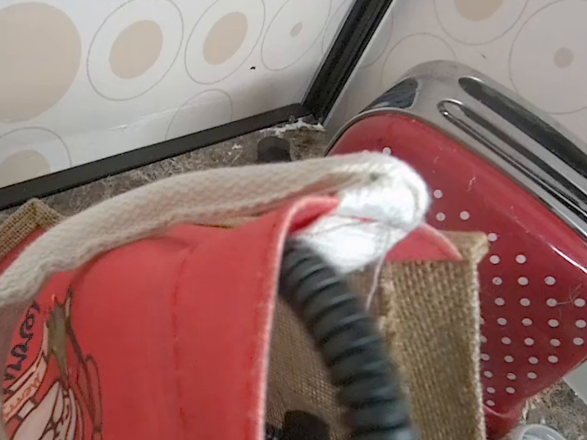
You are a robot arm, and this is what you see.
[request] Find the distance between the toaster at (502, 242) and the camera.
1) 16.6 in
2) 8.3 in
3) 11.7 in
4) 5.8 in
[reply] 1)
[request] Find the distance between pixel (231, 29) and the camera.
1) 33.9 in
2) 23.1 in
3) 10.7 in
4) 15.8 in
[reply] 2)
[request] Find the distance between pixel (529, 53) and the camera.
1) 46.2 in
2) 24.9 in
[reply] 2)
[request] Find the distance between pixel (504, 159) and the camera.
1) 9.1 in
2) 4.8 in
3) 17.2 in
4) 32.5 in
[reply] 3)
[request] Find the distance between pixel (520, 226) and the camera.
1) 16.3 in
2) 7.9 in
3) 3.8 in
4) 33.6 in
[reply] 1)
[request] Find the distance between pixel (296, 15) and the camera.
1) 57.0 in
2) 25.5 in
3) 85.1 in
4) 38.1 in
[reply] 2)
